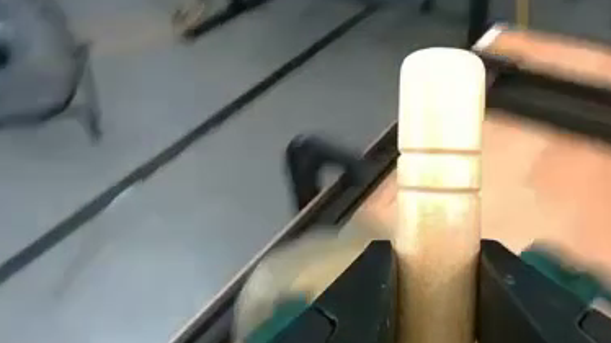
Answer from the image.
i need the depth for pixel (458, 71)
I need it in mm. 96 mm
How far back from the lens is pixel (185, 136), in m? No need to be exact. 2.06 m
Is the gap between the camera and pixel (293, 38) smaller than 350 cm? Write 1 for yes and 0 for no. 1
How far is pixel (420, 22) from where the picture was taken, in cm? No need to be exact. 257 cm
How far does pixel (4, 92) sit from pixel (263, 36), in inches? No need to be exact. 44 in
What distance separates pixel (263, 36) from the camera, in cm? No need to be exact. 265 cm
